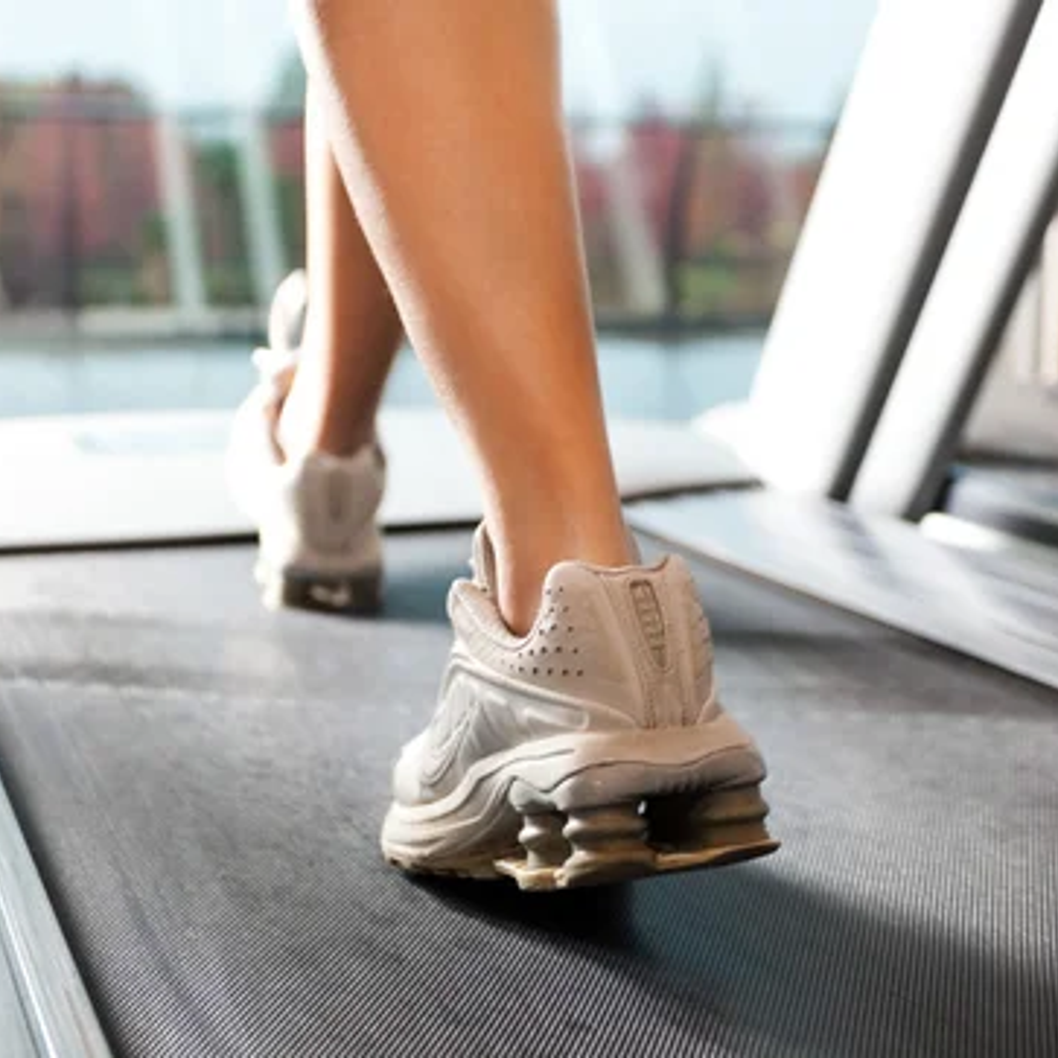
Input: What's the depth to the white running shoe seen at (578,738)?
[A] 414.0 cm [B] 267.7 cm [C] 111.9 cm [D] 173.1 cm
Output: C
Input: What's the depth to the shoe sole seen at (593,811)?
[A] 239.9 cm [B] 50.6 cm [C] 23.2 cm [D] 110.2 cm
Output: D
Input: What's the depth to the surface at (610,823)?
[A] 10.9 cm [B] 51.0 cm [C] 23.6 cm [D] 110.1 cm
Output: D
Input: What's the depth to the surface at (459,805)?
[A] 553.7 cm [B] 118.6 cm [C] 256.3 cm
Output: B
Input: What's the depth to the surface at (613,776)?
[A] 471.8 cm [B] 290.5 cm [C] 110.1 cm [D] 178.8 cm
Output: C
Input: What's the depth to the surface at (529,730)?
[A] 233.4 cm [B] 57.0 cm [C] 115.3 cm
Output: C
